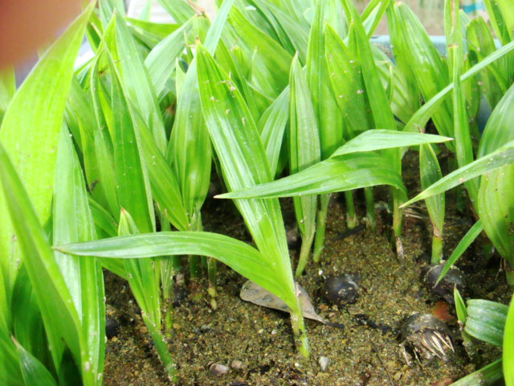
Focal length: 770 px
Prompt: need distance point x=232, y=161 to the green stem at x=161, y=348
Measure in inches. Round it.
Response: 4

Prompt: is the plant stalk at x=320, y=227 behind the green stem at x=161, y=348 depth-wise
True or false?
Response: true

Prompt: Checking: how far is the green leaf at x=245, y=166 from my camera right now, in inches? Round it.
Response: 15

